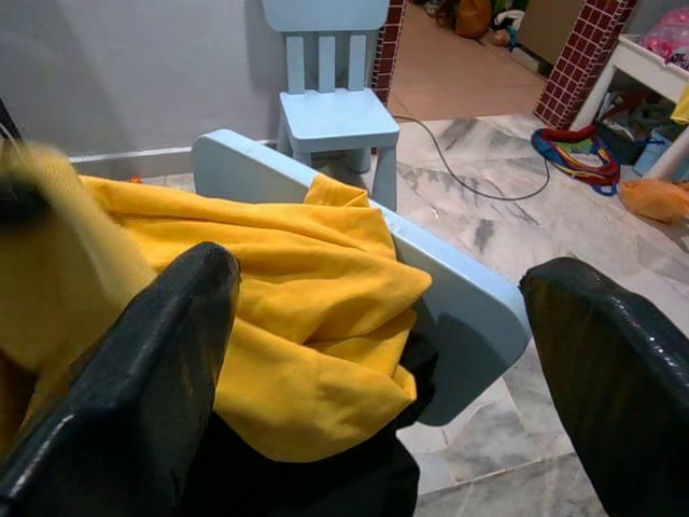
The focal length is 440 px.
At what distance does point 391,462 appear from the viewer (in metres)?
0.268

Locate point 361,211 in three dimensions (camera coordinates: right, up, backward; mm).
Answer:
(15, 34, -340)

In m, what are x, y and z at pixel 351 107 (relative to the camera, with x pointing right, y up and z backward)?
(0.025, 0.409, -1.201)

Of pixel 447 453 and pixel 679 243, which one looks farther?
pixel 679 243

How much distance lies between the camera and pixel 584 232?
4.452 feet

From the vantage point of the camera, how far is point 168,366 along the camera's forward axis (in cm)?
6.3

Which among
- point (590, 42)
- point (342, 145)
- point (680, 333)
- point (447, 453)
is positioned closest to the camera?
point (680, 333)

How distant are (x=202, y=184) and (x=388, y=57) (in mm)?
1018

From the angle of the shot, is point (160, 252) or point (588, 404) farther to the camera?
point (160, 252)

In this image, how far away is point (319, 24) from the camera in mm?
1140

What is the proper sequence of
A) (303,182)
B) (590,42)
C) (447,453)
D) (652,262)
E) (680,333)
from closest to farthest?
(680,333)
(303,182)
(447,453)
(652,262)
(590,42)

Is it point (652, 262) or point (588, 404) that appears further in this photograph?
point (652, 262)

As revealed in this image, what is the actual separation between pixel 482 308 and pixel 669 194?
4.546 ft

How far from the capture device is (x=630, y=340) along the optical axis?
0.220 feet

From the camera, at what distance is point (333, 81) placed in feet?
4.070

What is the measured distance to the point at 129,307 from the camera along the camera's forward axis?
7.0 cm

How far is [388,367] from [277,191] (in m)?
0.204

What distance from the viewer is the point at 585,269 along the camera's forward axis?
88 millimetres

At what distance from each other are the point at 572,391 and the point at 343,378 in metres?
0.164

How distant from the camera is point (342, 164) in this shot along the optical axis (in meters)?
1.445

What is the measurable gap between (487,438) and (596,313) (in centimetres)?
93.9

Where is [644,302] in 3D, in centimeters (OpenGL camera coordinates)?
(5.1, -0.8, -7.3)

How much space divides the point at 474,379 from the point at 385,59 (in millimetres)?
1163
